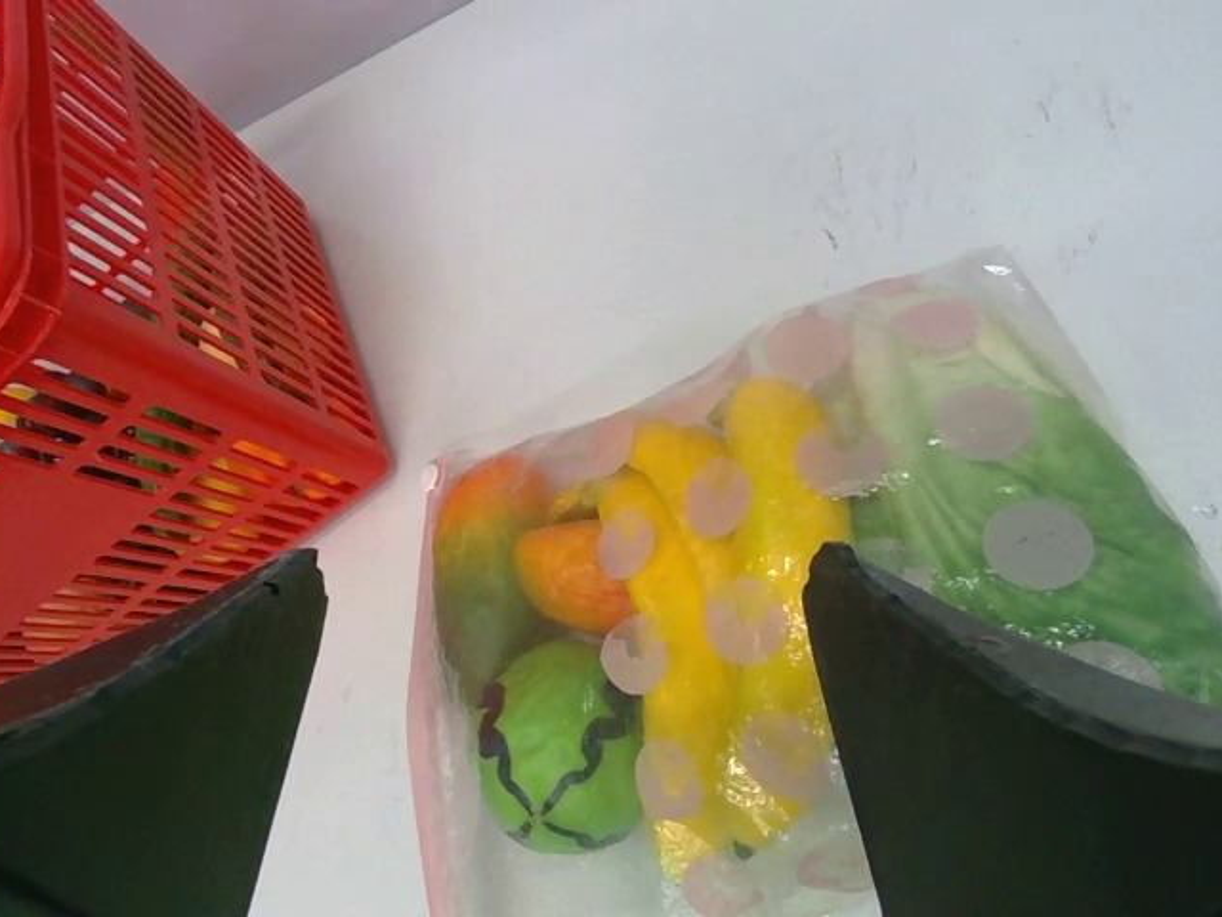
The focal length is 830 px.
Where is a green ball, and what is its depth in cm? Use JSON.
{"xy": [554, 717], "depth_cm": 29.9}
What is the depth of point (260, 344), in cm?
39.4
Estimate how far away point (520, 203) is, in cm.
50.4
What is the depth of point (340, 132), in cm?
62.7
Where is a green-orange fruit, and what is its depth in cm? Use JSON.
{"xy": [499, 497], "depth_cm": 38.3}
